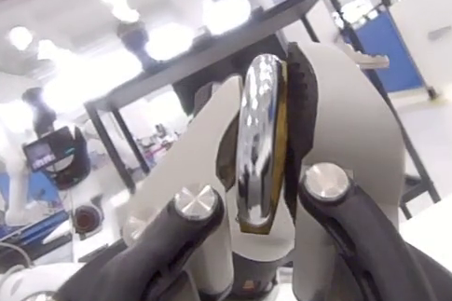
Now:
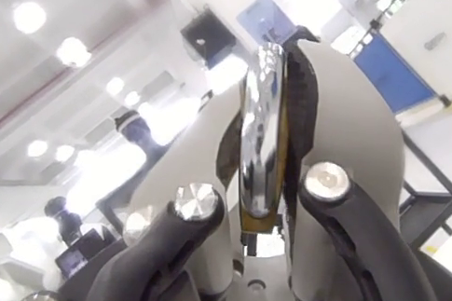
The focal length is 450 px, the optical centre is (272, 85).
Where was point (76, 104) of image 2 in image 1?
[69, 4]
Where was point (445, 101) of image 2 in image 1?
[432, 93]
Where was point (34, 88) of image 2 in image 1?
out of view
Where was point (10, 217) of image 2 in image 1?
out of view
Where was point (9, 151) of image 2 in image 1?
out of view
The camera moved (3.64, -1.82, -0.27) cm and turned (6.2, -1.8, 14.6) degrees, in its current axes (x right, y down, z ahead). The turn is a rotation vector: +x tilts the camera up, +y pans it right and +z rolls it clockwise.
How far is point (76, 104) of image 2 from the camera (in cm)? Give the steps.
Same point in image 1: (69, 4)
Lens distortion: small
With the camera's turn undone = (69, 4) rotated by (-6.2, 1.8, -14.6) degrees = (80, 104)
Parallax in x = 80 - 76 = 4 px, too small to triangulate
Depth by eye: about 545.5 cm
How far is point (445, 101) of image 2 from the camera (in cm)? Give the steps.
Same point in image 1: (432, 93)
Lens distortion: small
With the camera's turn undone = (432, 93) rotated by (-6.2, 1.8, -14.6) degrees = (451, 99)
Parallax in x = 451 - 445 = 6 px, too small to triangulate
Depth by eye: about 372.1 cm
